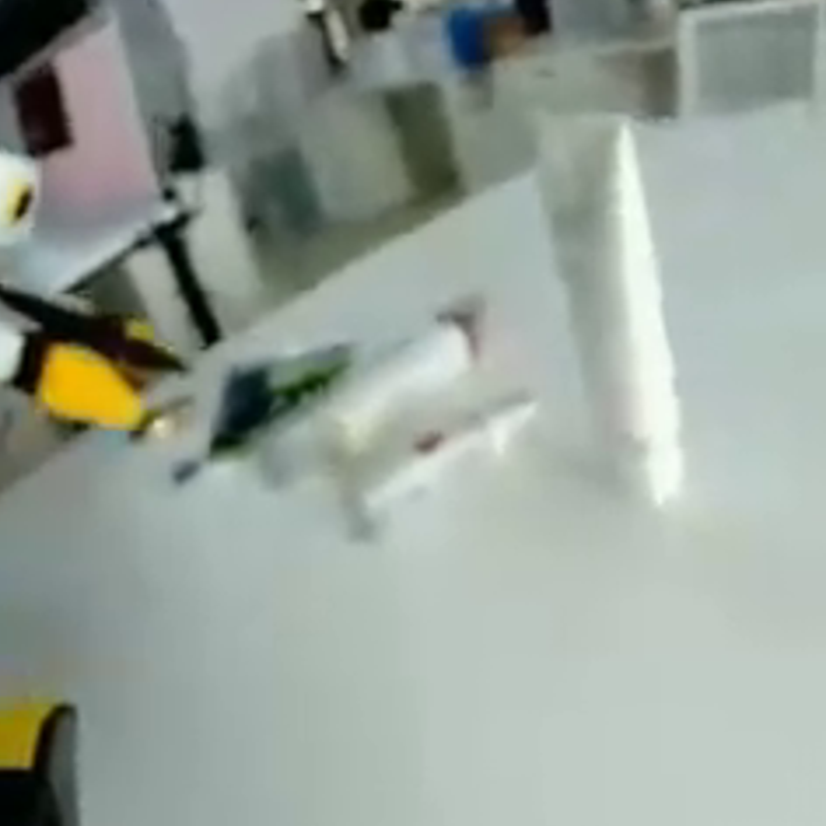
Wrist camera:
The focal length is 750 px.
### What's the z-distance of the tall white tube located at 586,155 from the camera? I need it in cm.
Approx. 28.9 cm

### I'd like to know the width of the tall white tube located at 586,155. I need it in cm.
Approx. 3.9 cm

